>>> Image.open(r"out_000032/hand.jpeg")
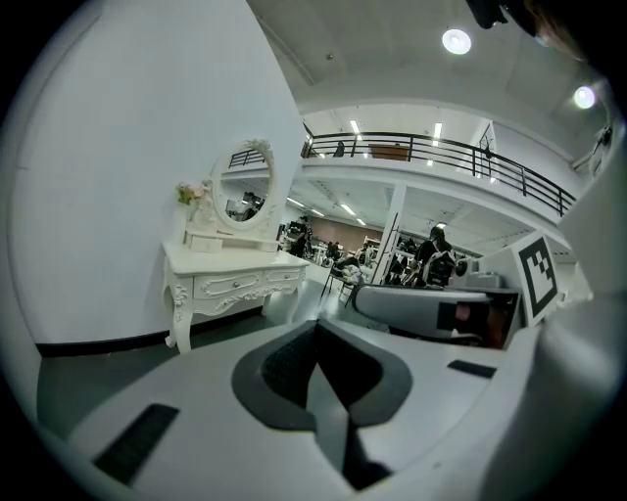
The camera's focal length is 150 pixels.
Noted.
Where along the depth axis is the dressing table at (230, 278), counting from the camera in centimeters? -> 66
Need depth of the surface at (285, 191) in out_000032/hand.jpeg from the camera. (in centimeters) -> 137
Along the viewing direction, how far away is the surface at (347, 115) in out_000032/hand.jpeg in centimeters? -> 302
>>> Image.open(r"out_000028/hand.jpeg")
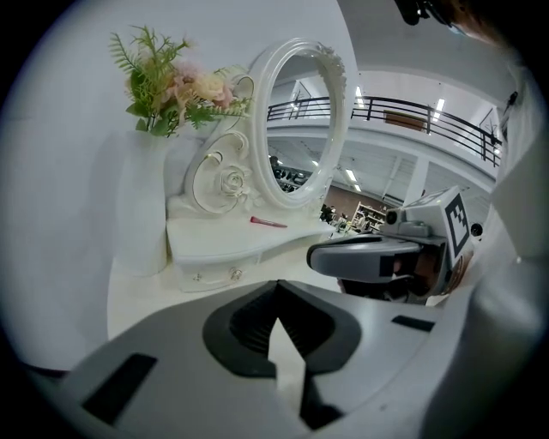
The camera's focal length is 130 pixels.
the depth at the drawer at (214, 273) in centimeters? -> 20
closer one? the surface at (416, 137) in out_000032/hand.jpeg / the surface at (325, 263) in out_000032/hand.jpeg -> surface at (416, 137) in out_000032/hand.jpeg
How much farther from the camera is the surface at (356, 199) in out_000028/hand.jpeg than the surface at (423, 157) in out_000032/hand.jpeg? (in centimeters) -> 153
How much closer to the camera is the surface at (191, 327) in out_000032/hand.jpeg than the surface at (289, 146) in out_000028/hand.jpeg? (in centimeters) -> 279
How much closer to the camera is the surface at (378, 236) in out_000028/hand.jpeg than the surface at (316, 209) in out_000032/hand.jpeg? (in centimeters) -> 509
